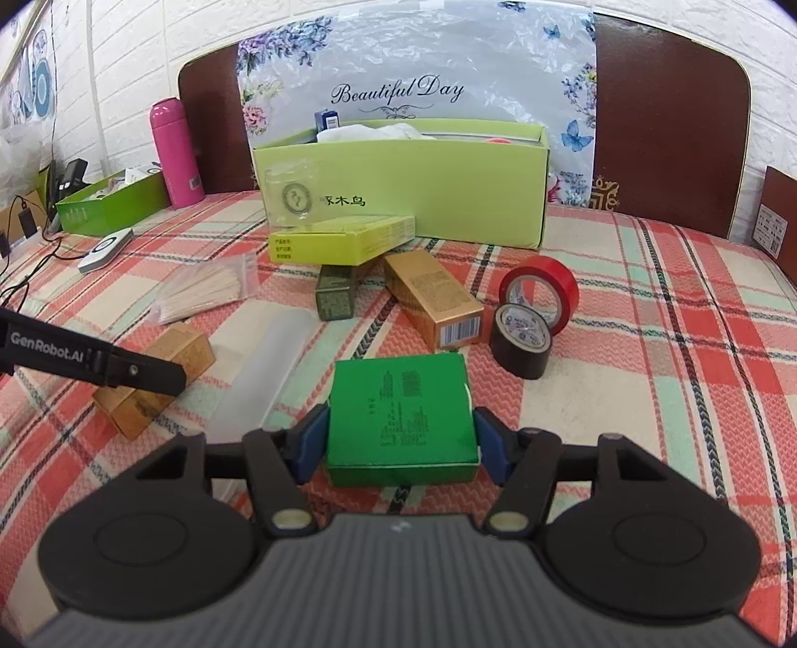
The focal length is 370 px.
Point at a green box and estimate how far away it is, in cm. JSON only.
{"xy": [402, 417], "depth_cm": 13.3}
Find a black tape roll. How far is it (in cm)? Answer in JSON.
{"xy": [521, 338], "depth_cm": 18.9}
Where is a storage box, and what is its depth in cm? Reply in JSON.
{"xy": [466, 187], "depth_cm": 28.3}
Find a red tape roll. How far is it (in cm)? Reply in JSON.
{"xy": [541, 268], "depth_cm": 19.6}
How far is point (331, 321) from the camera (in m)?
0.239
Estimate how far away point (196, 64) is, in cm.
44.1
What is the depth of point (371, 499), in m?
0.134
